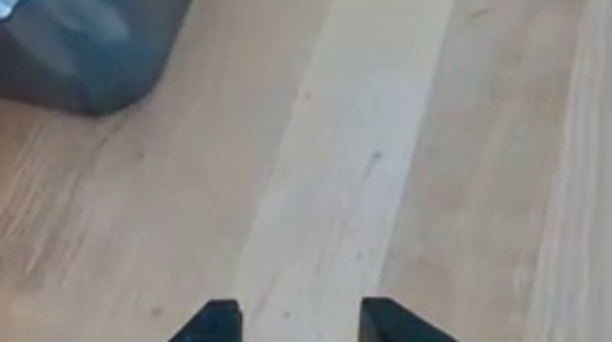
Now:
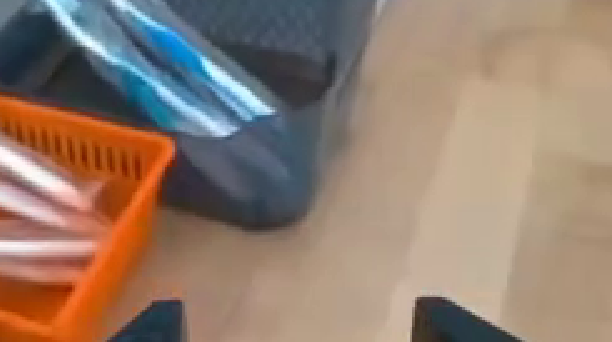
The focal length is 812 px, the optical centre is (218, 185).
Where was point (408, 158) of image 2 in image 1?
out of view
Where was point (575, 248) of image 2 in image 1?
[504, 101]
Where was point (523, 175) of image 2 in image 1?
out of view
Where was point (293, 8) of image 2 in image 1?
out of view
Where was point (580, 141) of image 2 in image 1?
out of view
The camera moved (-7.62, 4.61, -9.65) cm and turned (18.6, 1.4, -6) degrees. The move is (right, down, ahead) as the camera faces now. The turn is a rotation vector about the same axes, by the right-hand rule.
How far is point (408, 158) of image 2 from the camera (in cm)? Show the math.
Same point in image 1: out of view, so can't triangulate
Estimated depth ~ 43.6 cm
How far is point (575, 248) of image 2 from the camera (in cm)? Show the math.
Same point in image 1: (504, 101)
Lens distortion: small
Corrected for the turn = (504, 101) rotated by (-18.6, -1.4, 6) degrees = (482, 397)
Shift in y = 397 - 248 = 149 px
Pixels from centre = 397 - 185 = 212 px
Depth = (focal length * move down - pixels from centre * move ahead) / shift = (812 * 4.61 - 212 * (-9.65)) / 149 = (3743.32 - (-2045.8)) / 149 = 5789.12 / 149 = 38.9 cm
